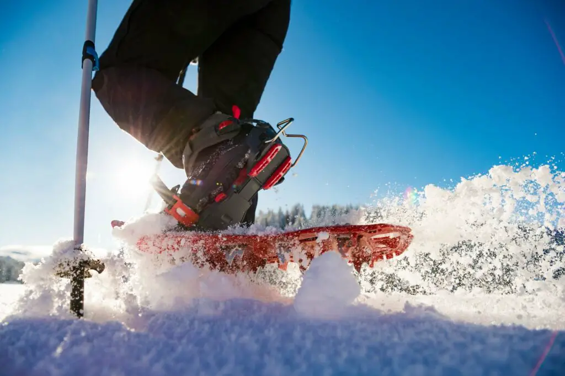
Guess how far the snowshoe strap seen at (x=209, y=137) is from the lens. 76.5 cm
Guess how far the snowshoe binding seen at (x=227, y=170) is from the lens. 78.0 cm
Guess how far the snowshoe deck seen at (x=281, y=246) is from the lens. 62.6 cm
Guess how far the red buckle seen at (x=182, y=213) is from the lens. 76.0 cm
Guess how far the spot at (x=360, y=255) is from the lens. 61.6 cm
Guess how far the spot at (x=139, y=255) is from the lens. 73.2 cm
